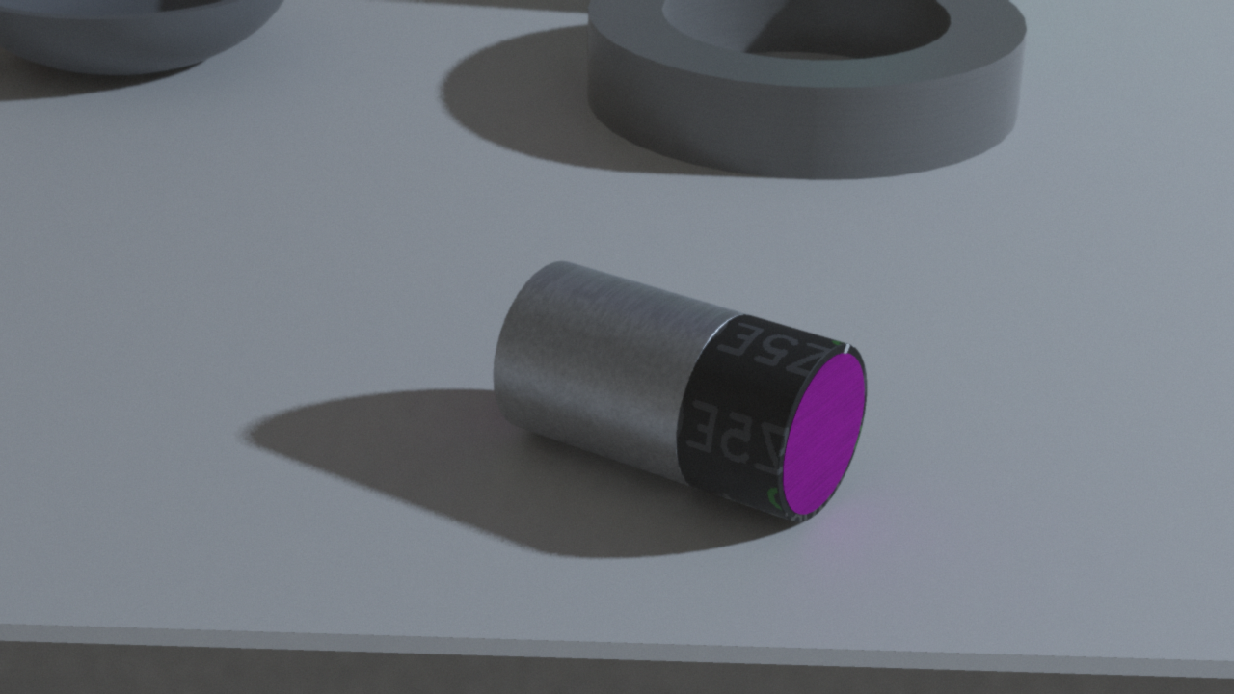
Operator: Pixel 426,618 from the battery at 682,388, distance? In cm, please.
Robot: ~6.1 cm
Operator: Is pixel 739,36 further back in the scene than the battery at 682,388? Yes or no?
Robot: Yes
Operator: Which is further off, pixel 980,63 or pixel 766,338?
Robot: Pixel 980,63
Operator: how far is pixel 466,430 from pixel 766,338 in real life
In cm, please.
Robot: ~6.8 cm
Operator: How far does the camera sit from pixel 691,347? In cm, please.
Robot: ~38.3 cm
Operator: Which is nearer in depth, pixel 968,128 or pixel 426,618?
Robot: Pixel 426,618
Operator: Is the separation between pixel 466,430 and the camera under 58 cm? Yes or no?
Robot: Yes
